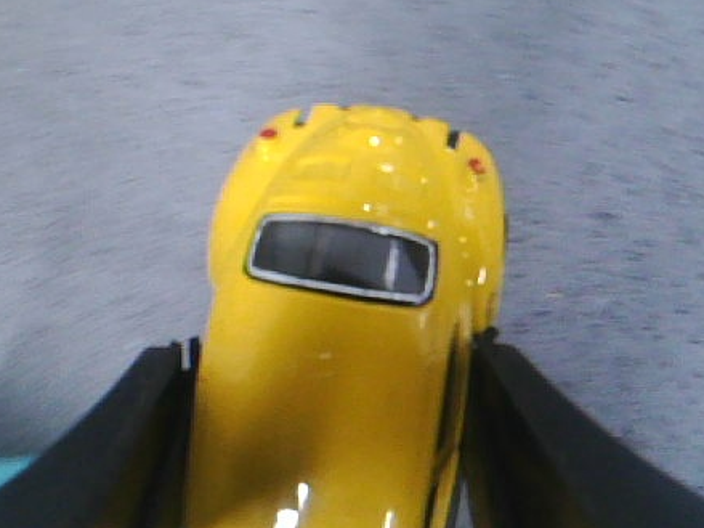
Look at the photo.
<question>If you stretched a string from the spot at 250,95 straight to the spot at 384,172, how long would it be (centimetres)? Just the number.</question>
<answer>23.5</answer>
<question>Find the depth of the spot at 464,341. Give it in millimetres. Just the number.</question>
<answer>109</answer>
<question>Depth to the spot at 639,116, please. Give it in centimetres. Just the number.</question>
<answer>28.2</answer>
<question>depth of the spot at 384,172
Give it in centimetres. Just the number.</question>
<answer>11.0</answer>
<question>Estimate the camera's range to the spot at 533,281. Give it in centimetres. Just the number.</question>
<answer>28.9</answer>
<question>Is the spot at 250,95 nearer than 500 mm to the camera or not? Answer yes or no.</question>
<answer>Yes</answer>
